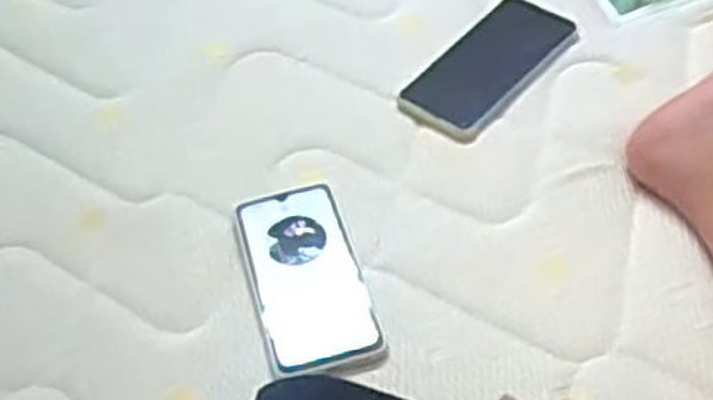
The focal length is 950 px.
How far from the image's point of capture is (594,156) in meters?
0.722

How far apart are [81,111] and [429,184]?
296 millimetres

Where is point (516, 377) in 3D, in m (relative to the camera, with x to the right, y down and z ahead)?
(0.100, 0.112, 0.591)

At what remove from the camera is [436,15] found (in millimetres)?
828

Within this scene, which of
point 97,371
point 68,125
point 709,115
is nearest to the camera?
point 97,371

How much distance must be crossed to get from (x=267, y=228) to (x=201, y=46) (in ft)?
0.751

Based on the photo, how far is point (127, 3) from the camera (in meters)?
0.871

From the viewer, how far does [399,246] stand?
2.168 ft

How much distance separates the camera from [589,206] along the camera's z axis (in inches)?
26.81

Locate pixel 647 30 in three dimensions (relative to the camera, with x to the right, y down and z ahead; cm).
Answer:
(23.8, -13.8, 80.6)

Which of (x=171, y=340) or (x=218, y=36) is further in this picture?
(x=218, y=36)

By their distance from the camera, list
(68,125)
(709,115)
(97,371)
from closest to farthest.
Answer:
(97,371) < (709,115) < (68,125)

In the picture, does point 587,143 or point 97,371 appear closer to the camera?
point 97,371

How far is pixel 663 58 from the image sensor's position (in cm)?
79.1

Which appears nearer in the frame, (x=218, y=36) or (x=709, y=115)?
(x=709, y=115)

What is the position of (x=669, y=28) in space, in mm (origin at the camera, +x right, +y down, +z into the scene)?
(257, -140, 809)

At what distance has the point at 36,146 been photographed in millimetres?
751

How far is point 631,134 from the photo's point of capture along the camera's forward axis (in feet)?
2.356

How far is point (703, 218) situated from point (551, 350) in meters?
0.142

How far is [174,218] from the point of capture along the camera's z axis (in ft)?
2.268

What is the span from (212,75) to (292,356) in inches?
11.72

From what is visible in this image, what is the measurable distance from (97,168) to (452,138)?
27.4 cm

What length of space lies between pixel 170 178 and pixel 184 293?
0.380 feet
